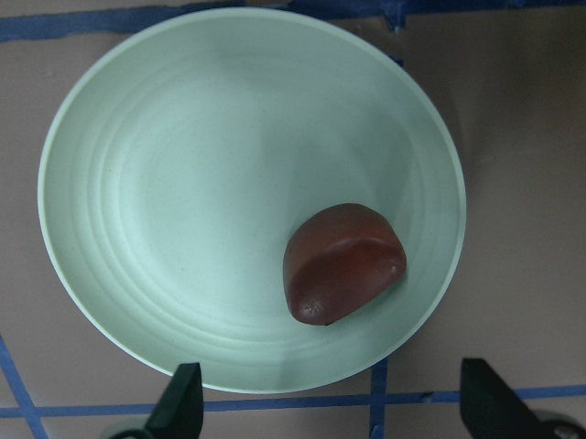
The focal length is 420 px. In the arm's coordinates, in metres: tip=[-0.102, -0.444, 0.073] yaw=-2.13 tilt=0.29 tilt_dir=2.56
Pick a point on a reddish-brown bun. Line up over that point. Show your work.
Reddish-brown bun: at (344, 264)
Spot straight below the gripper: (322, 304)
Gap right in the image ≈ 0.010 m
Gap up in the image ≈ 0.022 m
Image right, in the arm's axes = (cos(yaw), sin(yaw)) = (cos(-2.13), sin(-2.13)) = (-0.531, -0.848)
Image up, in the arm's axes = (-sin(yaw), cos(yaw)) = (0.848, -0.531)
Move = gap right · image right + gap up · image up = 0.010 · (-0.531, -0.848) + 0.022 · (0.848, -0.531) = (0.013, -0.020) m
New position = tip + move = (-0.102, -0.444) + (0.013, -0.020) = (-0.089, -0.464) m
Distance to move = √(0.013² + (-0.020)²) = 0.024 m
Lined up before the move (within 0.02 m)? 0.024 ≥ 0.02, so no
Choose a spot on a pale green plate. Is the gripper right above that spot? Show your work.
Pale green plate: at (138, 184)
Spot straight below the gripper: (322, 304)
Gap right in the image ≈ -0.092 m
Gap up in the image ≈ 0.051 m
Image right, in the arm's axes = (cos(yaw), sin(yaw)) = (cos(-2.13), sin(-2.13)) = (-0.531, -0.848)
Image up, in the arm's axes = (-sin(yaw), cos(yaw)) = (0.848, -0.531)
Move = gap right · image right + gap up · image up = -0.092 · (-0.531, -0.848) + 0.051 · (0.848, -0.531) = (0.092, 0.051) m
New position = tip + move = (-0.102, -0.444) + (0.092, 0.051) = (-0.010, -0.393) m
Distance to move = √(0.092² + 0.051²) = 0.105 m
Lined up (within 0.02 m)? 0.105 ≥ 0.02, so no
